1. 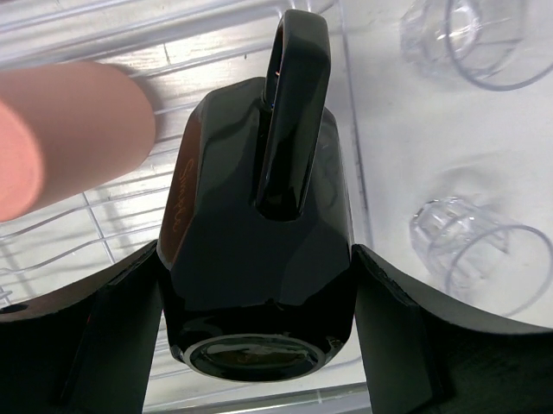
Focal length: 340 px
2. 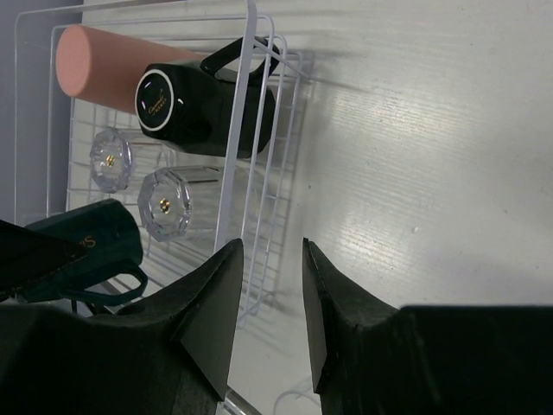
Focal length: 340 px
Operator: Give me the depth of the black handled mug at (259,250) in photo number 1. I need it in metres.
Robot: 0.105 metres.
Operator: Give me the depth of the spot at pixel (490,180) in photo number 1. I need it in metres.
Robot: 0.321 metres.
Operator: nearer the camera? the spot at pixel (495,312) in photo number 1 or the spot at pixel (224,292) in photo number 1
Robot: The spot at pixel (224,292) in photo number 1.
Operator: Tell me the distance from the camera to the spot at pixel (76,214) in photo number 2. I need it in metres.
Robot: 0.333 metres.
